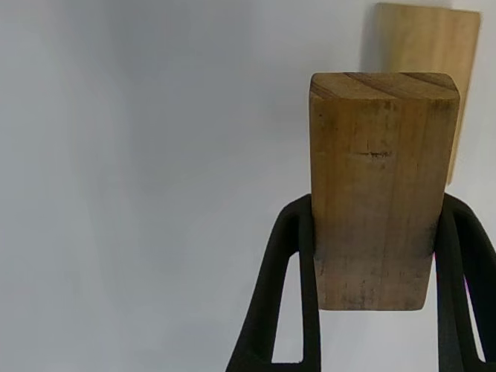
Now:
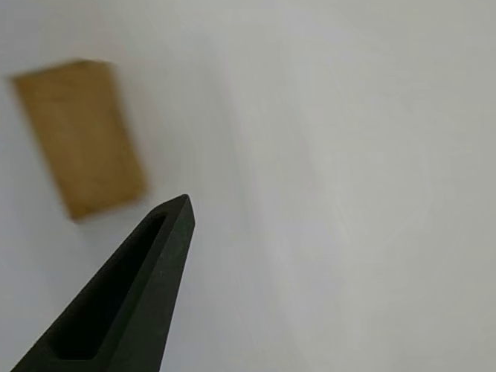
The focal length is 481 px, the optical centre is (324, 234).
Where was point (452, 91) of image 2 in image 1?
out of view
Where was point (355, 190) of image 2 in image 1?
out of view
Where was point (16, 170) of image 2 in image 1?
[265, 72]
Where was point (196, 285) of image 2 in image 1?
hidden
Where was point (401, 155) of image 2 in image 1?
out of view
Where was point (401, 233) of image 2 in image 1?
out of view
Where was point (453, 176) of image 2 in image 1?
out of view
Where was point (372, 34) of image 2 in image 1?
out of view
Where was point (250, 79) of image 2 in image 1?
out of view
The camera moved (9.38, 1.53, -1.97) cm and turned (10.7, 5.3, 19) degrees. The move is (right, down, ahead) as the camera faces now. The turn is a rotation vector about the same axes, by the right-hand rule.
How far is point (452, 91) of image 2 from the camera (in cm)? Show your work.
Match in image 1: out of view, so can't triangulate
Depth by eye ≈ 30.8 cm
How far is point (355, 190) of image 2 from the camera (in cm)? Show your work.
Match in image 1: out of view, so can't triangulate
Depth by eye ≈ 29.8 cm
